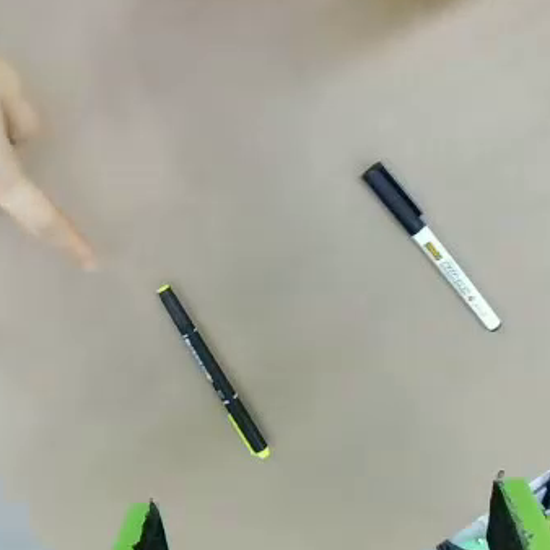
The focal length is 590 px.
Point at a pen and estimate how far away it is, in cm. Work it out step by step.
Location: (212, 371)
Opposite edges: (160, 289), (264, 456)
Span in pixels = √((264 - 160)² + (456 - 289)²) = 197 px
Physical span ≈ 13.3 cm
Depth = focal length × physical span / span in pixels = 590 × 13.3 / 197 = 39.8 cm
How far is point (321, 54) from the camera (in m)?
0.344
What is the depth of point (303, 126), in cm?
35.5
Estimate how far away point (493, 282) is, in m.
0.388
